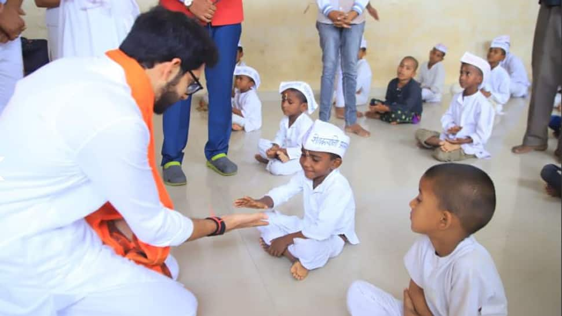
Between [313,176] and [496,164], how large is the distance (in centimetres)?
190

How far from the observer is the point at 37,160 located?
4.61 feet

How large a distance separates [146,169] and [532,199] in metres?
2.42

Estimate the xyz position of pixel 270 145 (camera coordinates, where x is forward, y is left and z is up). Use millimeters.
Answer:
(3418, 75, 85)

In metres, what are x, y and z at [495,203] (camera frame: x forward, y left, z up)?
(1.55, -0.68, -0.14)

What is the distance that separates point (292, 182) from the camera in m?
2.42

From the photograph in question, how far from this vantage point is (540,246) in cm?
241

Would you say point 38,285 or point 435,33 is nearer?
point 38,285

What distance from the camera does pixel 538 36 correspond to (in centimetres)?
359

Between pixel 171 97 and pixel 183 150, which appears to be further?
pixel 183 150

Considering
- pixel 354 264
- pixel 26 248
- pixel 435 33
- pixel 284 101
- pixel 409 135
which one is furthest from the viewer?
pixel 435 33

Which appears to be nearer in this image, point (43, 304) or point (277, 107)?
point (43, 304)

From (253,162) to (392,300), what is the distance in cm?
191

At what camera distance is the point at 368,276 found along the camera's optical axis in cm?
218

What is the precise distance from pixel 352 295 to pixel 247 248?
2.35 ft

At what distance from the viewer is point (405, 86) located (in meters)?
4.81

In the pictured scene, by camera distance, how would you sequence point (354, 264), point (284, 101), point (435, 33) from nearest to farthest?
point (354, 264), point (284, 101), point (435, 33)

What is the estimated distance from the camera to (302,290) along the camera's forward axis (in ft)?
6.82

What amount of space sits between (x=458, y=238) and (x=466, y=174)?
212 millimetres

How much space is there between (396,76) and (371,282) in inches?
165

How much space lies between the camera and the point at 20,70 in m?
2.41

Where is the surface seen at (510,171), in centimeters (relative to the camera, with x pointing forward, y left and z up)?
(341, -160, -9)

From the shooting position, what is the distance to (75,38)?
8.15ft
